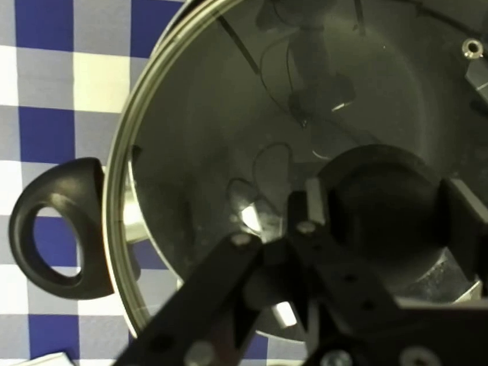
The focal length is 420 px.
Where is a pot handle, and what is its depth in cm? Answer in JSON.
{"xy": [65, 190], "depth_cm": 23.6}
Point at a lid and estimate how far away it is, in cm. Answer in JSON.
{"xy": [340, 50], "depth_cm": 20.2}
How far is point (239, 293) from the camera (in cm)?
10.1
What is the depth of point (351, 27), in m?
0.200
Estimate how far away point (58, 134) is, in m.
0.330
